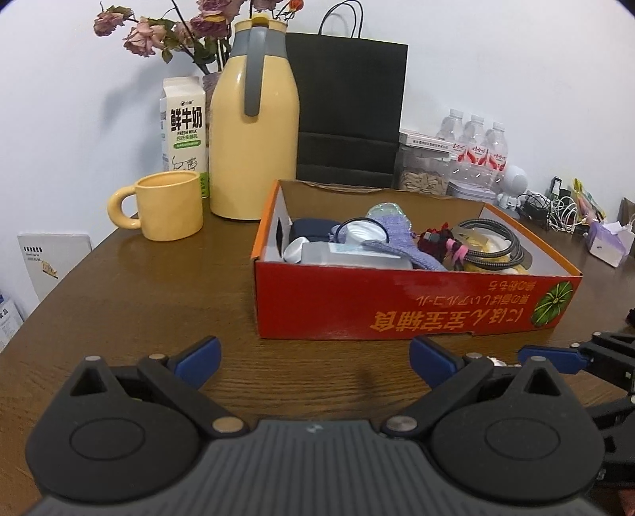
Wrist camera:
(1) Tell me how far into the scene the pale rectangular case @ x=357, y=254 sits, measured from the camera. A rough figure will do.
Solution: 9 inches
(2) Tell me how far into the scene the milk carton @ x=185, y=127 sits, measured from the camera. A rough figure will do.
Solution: 17 inches
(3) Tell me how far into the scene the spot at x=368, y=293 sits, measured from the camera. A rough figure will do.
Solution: 8 inches
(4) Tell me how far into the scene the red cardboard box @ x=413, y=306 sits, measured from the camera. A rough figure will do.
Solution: 8 inches
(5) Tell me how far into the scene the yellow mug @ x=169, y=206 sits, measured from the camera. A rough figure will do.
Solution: 13 inches
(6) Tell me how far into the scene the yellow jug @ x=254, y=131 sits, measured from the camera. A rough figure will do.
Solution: 15 inches
